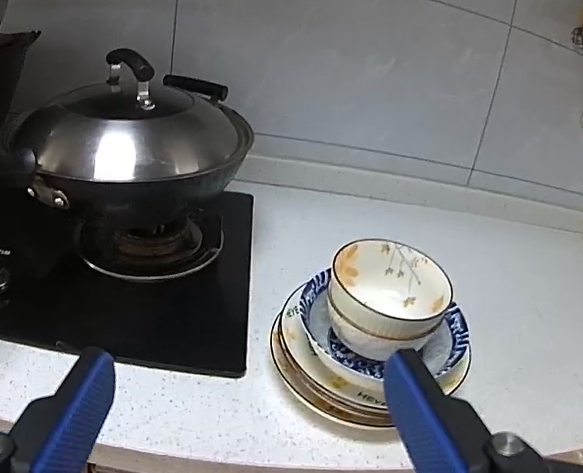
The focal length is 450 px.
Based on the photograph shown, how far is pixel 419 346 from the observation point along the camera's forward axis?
0.392 m

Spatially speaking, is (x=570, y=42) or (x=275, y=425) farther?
(x=570, y=42)

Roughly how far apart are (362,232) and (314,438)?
1.317 ft

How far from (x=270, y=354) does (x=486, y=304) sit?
1.105 ft

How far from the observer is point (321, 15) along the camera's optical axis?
678 millimetres

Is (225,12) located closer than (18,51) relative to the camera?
No

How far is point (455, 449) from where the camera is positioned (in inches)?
2.99

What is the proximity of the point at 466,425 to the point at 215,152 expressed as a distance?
0.441 metres

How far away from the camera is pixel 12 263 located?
0.492 meters

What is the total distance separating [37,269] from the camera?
49.4 centimetres

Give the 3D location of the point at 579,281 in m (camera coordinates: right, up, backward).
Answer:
(0.541, -0.084, -0.714)

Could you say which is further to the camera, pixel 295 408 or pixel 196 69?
pixel 196 69

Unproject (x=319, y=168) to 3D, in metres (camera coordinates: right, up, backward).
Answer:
(0.051, 0.122, -0.807)

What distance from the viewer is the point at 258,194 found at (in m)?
0.777

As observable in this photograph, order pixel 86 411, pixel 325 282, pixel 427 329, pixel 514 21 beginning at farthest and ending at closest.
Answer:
pixel 514 21 → pixel 325 282 → pixel 427 329 → pixel 86 411

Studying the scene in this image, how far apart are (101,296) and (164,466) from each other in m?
0.219

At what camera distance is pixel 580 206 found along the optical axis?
90.0cm

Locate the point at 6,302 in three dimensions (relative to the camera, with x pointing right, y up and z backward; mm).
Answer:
(-322, -76, -435)

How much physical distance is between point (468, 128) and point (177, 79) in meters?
0.538

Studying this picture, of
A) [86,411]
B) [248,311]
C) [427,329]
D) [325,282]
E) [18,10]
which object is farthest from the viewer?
[18,10]

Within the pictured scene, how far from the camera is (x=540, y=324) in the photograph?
0.583 meters

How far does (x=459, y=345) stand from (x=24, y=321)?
0.447 meters

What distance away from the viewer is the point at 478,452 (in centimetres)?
7.5
